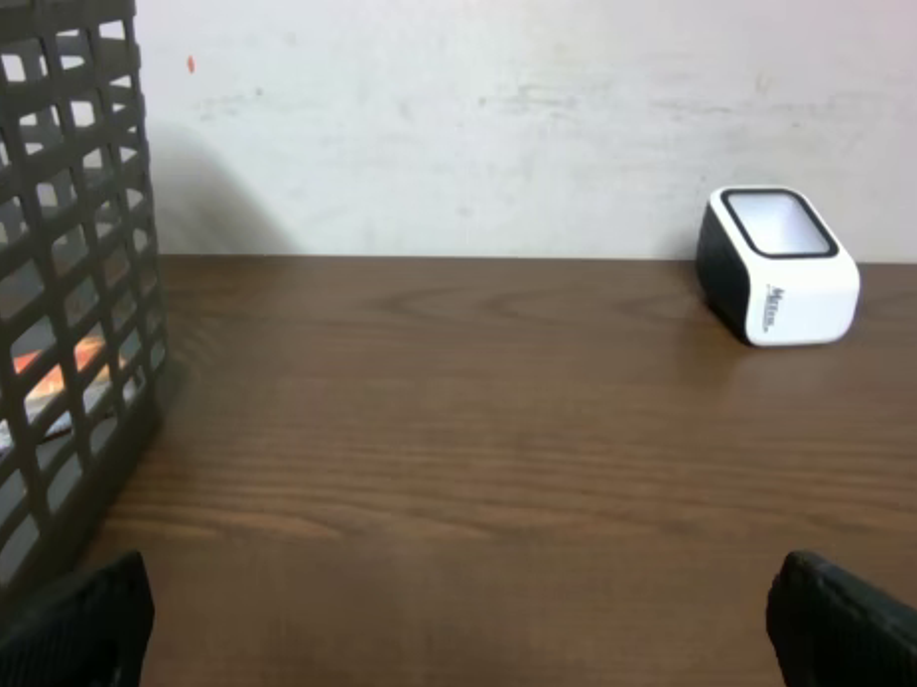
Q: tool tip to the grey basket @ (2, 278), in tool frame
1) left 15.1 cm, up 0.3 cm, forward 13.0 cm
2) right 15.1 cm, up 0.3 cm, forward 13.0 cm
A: 1)
